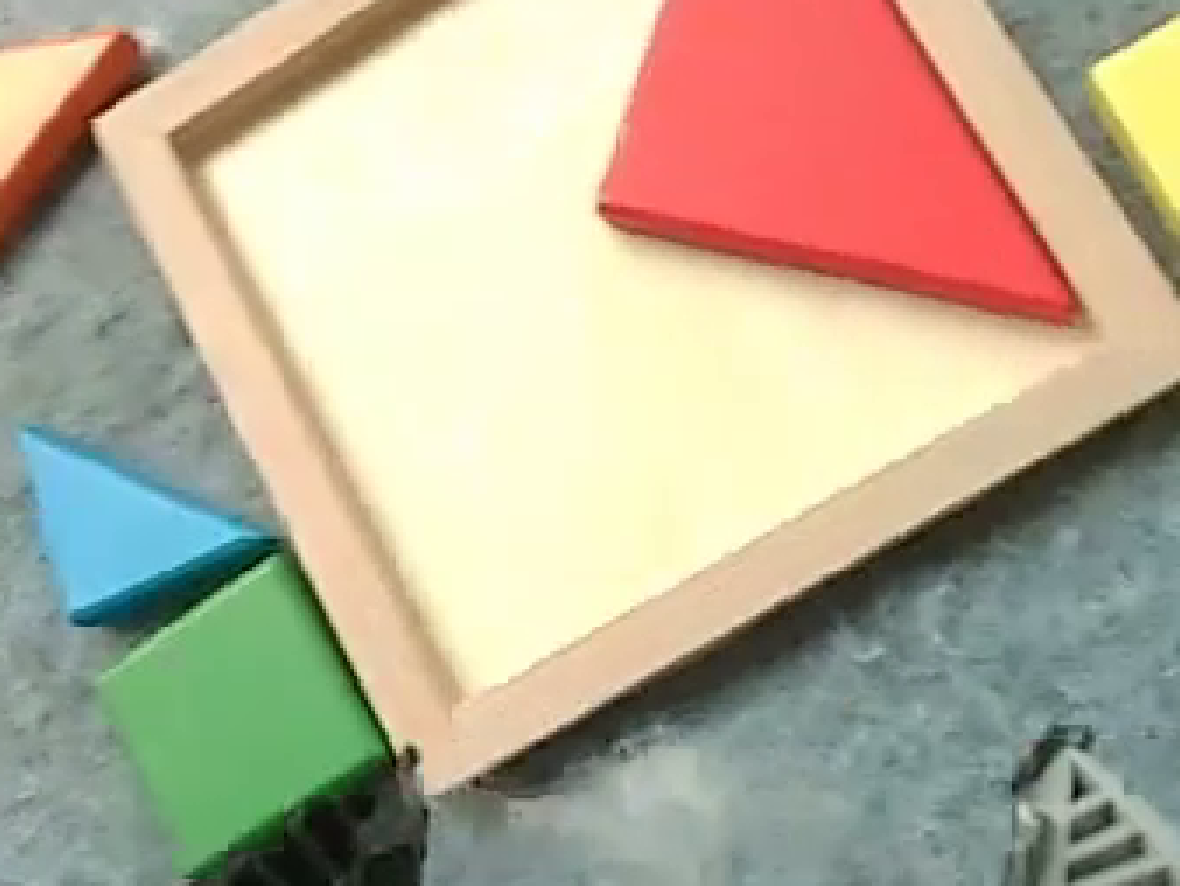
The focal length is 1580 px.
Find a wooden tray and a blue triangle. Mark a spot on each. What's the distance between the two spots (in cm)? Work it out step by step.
Wooden tray: at (271, 443), depth ≈ 23.4 cm
Blue triangle: at (117, 530), depth ≈ 24.0 cm
Gap in the image plane ≈ 2.7 cm
Depth gap = 24.0 − 23.4 = 0.6 cm
Total distance = √(gap in the image plane² + depth gap²) = √(2.7² + 0.6²) = 2.8 cm
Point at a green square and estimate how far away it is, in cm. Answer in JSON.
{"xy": [236, 709], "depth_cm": 23.1}
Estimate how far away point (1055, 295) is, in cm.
20.8
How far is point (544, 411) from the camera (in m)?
0.231
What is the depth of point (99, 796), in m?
0.246
